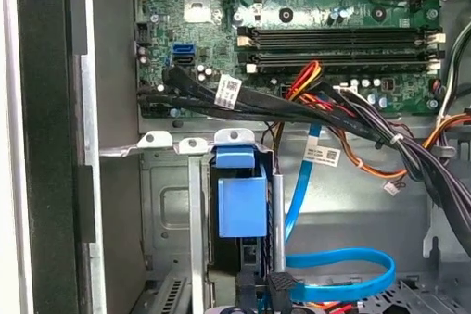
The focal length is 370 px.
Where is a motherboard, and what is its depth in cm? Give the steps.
Position in the image: (249, 1)
Endpoints: (136, 18), (439, 18)
Apparent size = 439 - 136 = 303 px
Physical size: about 24.3 cm
Depth = focal length * physical size / apparent size = 370 * 24.3 / 303 = 29.7 cm
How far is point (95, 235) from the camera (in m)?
0.15
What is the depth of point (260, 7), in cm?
29.3
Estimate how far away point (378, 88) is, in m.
0.29
